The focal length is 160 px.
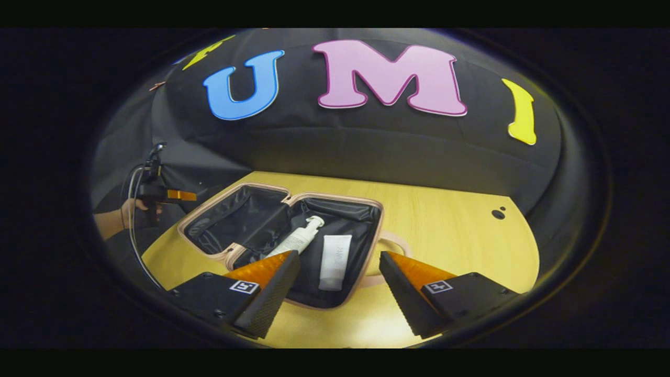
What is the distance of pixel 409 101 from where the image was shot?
0.844 feet

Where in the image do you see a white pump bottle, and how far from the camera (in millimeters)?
[298, 241], 303 millimeters

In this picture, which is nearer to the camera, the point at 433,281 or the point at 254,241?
the point at 433,281

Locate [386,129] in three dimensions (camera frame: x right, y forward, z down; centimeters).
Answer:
(12.7, 34.2, -20.4)

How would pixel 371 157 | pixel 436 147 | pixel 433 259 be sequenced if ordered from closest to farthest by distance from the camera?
pixel 433 259 < pixel 436 147 < pixel 371 157

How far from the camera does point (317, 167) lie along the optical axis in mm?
522

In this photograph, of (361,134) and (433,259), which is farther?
(361,134)

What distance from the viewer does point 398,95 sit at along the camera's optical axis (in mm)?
253

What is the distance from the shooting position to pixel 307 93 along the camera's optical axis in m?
0.297

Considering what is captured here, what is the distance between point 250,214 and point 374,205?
0.984ft

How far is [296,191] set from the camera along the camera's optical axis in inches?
19.79

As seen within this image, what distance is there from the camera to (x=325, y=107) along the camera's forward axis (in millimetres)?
324

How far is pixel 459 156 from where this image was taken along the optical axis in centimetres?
32.4

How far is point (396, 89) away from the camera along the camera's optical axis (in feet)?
0.790

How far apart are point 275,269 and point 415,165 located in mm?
449

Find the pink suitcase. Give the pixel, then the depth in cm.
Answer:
[335, 198], 37.7 cm

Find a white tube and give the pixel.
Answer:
(335, 255)

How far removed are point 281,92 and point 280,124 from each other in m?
0.119

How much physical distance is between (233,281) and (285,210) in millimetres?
293

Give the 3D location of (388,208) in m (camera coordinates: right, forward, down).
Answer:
(0.143, 0.415, 0.022)
